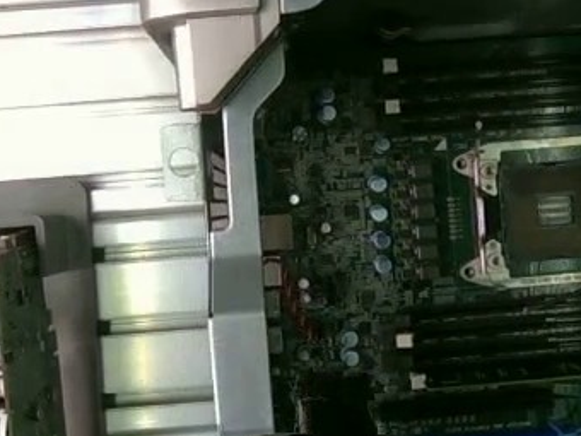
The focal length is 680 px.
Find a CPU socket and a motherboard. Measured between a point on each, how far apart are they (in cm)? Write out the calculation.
CPU socket: pixel (552, 200), depth ≈ 34.6 cm
Motherboard: pixel (544, 247), depth ≈ 34.6 cm
Offset in the image plane ≈ 2.4 cm
Depth offset = 34.6 - 34.6 = 0.0 cm
Total distance = √(offset in the image plane² + depth offset²) = √(2.4² + 0.0²) = 2.4 cm
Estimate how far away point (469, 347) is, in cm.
34.2
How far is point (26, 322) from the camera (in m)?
0.305
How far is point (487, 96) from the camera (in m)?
0.346
